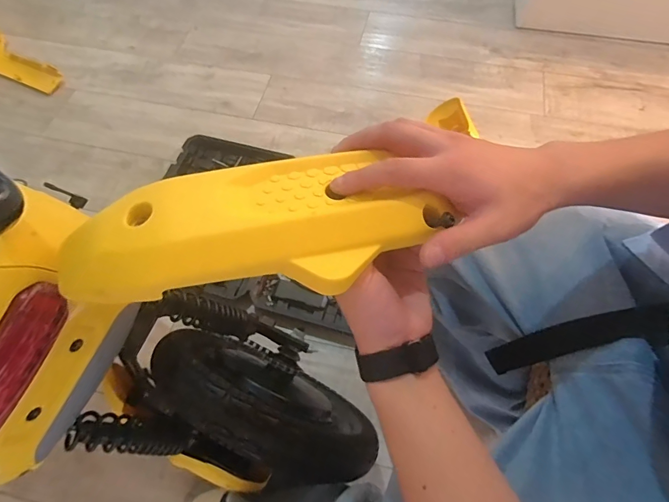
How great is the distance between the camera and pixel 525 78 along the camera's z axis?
121.6cm

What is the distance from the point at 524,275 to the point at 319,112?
2.836 feet

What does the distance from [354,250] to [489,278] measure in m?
0.284

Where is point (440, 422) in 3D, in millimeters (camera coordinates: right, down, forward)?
(74, 119, 280)

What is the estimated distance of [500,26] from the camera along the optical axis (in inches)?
52.40

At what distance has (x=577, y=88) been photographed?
1195 millimetres

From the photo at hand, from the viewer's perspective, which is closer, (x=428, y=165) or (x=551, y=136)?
(x=428, y=165)

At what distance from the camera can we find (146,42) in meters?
1.300

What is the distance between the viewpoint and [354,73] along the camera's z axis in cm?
122.4

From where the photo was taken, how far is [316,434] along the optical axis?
51.3 centimetres

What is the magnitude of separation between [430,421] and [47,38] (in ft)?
5.582

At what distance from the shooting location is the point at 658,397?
35.7cm

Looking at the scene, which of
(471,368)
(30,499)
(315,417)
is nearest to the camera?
(315,417)

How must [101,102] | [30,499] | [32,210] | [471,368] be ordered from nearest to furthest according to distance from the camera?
[32,210] < [471,368] < [30,499] < [101,102]

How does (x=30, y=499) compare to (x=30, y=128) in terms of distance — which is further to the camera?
(x=30, y=128)

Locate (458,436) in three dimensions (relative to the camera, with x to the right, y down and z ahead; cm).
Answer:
(8.7, 12.8, 28.0)

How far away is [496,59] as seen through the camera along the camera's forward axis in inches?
49.61

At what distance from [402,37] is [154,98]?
0.831 m

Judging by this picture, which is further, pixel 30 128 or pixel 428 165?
pixel 30 128

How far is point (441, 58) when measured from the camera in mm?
1257

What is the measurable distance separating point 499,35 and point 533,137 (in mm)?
465

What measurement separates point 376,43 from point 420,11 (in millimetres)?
257

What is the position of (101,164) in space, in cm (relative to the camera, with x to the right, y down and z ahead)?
(-63.8, -24.2, 107.6)
